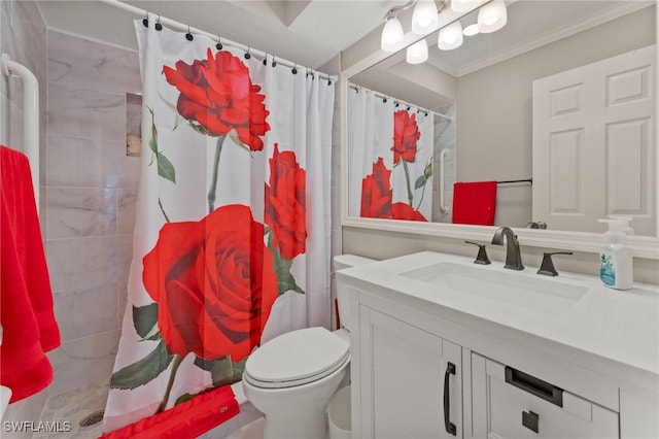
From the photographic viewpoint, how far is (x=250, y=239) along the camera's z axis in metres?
1.61

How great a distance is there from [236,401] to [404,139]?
1639 mm

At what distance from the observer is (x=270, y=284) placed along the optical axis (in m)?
1.64

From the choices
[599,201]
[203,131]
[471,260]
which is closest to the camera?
[599,201]

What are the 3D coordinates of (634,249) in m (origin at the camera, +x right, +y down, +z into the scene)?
(0.89, 0.09, 0.82)

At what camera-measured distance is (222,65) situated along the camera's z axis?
146cm

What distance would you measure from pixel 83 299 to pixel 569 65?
259cm

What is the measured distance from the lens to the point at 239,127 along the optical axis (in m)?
1.50

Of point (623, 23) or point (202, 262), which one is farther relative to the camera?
point (202, 262)

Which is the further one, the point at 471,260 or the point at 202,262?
the point at 202,262

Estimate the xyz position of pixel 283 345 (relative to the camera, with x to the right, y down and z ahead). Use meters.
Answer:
(-0.22, 0.61, 1.36)

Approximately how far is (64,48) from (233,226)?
142 centimetres

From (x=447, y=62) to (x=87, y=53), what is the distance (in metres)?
2.03

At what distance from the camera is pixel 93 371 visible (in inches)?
67.0

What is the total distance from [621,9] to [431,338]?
1139mm

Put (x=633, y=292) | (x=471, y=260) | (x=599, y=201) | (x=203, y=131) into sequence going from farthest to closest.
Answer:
(x=203, y=131) → (x=471, y=260) → (x=599, y=201) → (x=633, y=292)

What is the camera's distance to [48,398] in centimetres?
159

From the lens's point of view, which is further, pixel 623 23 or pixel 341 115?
pixel 341 115

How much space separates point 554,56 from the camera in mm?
987

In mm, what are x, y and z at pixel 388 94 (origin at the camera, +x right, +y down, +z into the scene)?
(342, -723, 1631)

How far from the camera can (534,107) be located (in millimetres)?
1030

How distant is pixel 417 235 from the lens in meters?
1.43

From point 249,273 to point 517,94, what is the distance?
1.48 meters
